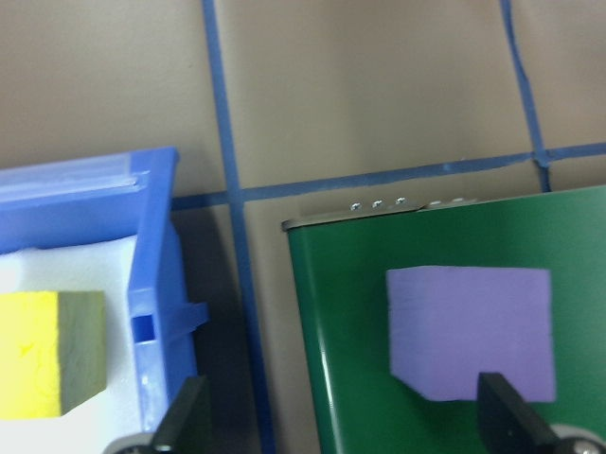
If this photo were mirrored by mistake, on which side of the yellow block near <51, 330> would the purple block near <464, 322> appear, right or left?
Left.

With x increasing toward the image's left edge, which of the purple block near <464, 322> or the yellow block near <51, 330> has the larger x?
The yellow block.

